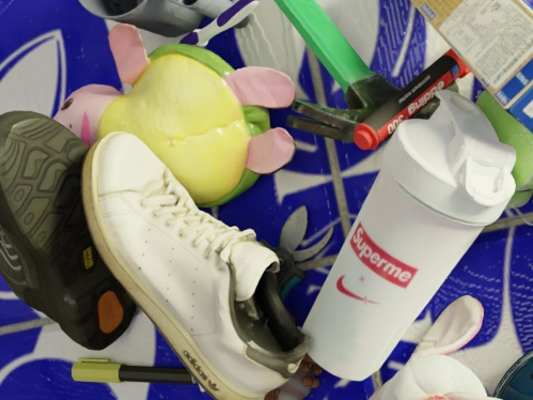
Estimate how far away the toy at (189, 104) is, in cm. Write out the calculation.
Edges: (110, 48), (295, 150)
Actual size parallel to the image plane ≈ 17.9 cm
Size in pixels = √((295 - 110)² + (150 - 48)²) = 211 px
Focal length ≈ 980 px
Distance = focal length × actual size / size in pixels = 980 × 17.9 / 211 = 83.1 cm
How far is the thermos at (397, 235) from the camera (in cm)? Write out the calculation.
Edges: (490, 123), (309, 354)
Actual size parallel to the image plane ≈ 21.9 cm
Size in pixels = √((490 - 309)² + (354 - 123)²) = 293 px
Distance = focal length × actual size / size in pixels = 980 × 21.9 / 293 = 73.2 cm
